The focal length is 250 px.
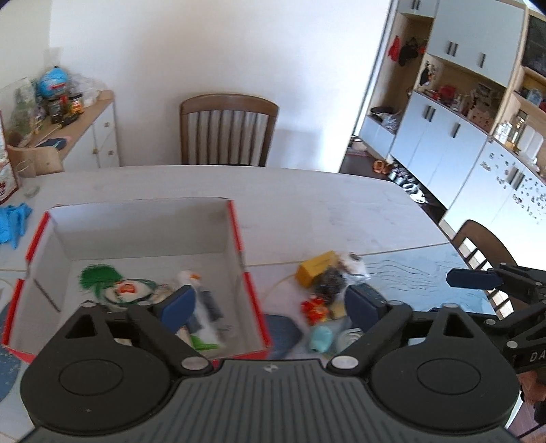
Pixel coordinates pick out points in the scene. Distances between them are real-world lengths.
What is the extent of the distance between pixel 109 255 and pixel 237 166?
0.379m

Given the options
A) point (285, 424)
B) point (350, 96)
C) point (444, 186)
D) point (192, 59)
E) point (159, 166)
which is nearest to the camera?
point (285, 424)

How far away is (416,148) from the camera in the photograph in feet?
7.305

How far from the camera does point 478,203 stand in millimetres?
1602

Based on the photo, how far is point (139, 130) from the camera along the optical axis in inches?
42.29

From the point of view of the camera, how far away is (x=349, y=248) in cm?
48.1

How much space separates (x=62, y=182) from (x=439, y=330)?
27.86 inches

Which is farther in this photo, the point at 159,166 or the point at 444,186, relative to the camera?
the point at 444,186

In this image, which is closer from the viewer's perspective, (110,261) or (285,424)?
(285,424)

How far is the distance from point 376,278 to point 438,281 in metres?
0.169

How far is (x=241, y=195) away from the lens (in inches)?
21.33

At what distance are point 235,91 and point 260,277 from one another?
3.336ft

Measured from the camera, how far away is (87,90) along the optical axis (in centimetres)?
74.6

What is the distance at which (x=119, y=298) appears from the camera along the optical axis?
0.263 m

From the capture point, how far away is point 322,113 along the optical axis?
4.255 ft

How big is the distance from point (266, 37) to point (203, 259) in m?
1.063

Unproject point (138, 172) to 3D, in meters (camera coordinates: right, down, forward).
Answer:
(-0.313, -0.127, 0.539)

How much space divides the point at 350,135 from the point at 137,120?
120.4 centimetres

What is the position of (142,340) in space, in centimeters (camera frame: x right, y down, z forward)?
(-4.4, 4.0, 7.3)

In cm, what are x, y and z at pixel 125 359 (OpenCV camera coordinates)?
(-3.9, 3.6, 5.4)

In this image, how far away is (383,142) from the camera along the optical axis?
2.699 m

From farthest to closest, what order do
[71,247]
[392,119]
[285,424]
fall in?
1. [392,119]
2. [71,247]
3. [285,424]
